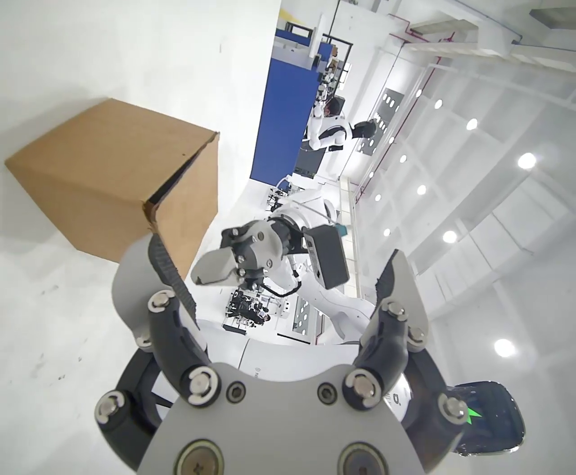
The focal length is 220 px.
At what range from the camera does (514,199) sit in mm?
6072

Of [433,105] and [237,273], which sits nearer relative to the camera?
[237,273]

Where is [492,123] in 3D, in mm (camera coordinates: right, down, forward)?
(6829, -3856, 6352)

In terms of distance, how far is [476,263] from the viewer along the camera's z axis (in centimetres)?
660.9

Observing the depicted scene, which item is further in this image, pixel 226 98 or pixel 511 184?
pixel 511 184

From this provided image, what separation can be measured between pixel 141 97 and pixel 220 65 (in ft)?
0.54

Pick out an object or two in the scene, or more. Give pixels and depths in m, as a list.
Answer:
- carton [112,180]: 0.105 m

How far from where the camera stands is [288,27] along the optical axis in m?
2.88

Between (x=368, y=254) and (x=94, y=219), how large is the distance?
9429 mm

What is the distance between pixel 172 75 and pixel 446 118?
10.12 meters

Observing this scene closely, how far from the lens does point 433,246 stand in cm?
768.8

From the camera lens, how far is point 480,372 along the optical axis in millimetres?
5813

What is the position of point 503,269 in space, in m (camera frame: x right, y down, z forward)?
(6.757, 0.782, 6.097)

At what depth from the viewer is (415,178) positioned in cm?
787.2

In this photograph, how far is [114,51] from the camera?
13.2cm

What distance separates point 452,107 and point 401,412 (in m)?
10.30

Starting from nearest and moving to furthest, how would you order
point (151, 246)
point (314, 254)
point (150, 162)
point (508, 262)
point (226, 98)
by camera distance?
point (151, 246)
point (150, 162)
point (314, 254)
point (226, 98)
point (508, 262)

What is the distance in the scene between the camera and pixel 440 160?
24.185 ft
